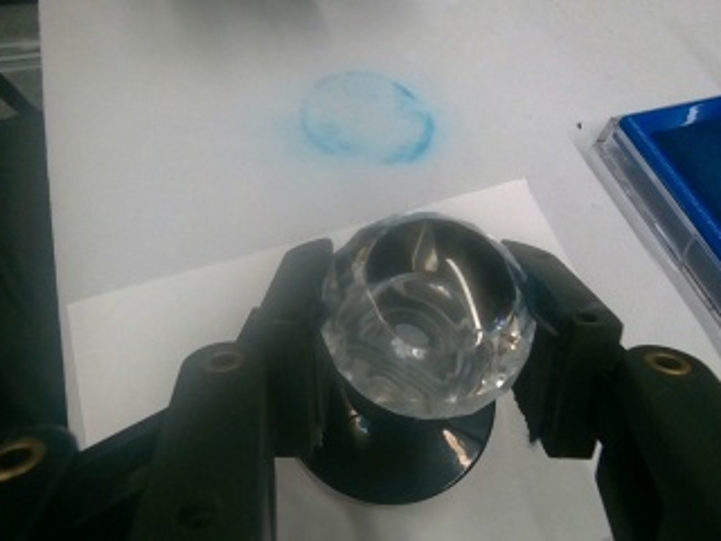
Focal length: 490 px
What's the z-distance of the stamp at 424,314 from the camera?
0.083 metres
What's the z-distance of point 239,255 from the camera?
0.148 metres
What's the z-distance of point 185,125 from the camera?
0.169 metres
